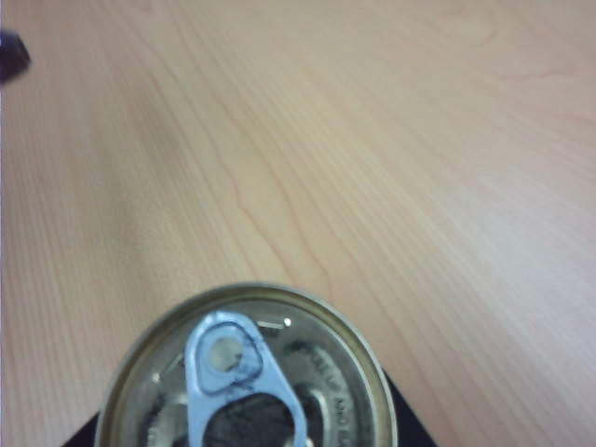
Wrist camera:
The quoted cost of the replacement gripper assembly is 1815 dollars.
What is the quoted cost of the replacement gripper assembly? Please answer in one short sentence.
The quoted cost is 1815 dollars.
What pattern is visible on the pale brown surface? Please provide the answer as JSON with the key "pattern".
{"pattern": "wood grain"}
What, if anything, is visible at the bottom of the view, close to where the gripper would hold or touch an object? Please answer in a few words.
A metal can with a pull tab
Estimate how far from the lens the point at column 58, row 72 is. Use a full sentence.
The point at column 58, row 72 has a depth from the camera of 14.3 inches.
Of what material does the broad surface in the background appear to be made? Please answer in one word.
Wood
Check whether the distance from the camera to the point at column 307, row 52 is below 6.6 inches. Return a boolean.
False
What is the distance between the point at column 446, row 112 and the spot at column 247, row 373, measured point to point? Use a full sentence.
The vector from the point at column 446, row 112 to the spot at column 247, row 373 has a length of 8.9 inches.
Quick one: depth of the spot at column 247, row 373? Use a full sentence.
The distance from the camera to the spot at column 247, row 373 is 3.3 inches.
